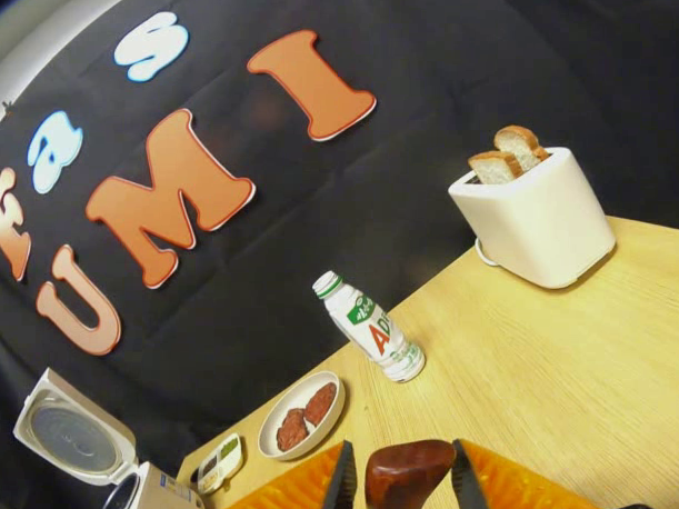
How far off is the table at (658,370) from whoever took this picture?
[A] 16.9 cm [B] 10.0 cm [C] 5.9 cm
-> A
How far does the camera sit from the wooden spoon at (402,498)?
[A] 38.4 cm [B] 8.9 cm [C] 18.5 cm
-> B
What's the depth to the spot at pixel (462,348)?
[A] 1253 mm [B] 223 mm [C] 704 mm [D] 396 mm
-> D
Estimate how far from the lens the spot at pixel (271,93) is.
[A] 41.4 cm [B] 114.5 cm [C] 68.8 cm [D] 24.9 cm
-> C
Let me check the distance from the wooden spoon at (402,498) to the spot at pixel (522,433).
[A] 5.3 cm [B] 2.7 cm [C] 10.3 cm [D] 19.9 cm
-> D
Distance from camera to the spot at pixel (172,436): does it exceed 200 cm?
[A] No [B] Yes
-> A
